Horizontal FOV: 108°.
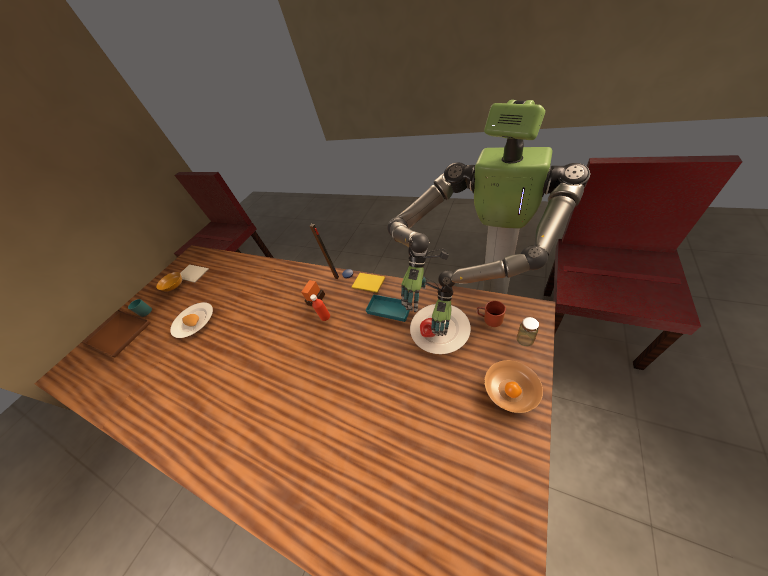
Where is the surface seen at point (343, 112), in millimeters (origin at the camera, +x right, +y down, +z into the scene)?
(-709, -3074, 4903)

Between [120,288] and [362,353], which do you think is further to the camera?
[120,288]

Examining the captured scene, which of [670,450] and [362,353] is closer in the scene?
[362,353]

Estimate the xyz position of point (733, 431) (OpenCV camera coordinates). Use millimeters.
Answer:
(1824, 749, 1461)

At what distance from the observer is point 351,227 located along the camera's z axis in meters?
3.37

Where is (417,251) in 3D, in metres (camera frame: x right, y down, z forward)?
(0.123, -0.134, 1.027)

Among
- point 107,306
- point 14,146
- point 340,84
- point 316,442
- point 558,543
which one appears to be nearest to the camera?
point 316,442

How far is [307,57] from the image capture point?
4.45m

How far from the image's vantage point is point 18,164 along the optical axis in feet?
6.49

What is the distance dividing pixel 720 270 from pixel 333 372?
2858 mm

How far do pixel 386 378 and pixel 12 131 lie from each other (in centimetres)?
305.1

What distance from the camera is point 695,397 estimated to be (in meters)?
1.59

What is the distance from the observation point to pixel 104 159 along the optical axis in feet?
7.79

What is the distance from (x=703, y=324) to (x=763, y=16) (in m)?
3.33

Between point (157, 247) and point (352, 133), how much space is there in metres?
3.76

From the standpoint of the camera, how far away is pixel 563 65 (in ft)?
11.27

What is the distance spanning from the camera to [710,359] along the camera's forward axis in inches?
66.78

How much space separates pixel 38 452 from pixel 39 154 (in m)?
2.30

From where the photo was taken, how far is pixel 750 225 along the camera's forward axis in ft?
7.40

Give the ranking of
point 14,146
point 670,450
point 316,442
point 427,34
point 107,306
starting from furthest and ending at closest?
point 427,34, point 107,306, point 14,146, point 670,450, point 316,442

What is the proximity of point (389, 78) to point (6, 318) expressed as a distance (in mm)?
4942

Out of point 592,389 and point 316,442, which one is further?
point 592,389

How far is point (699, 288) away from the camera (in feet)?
6.56
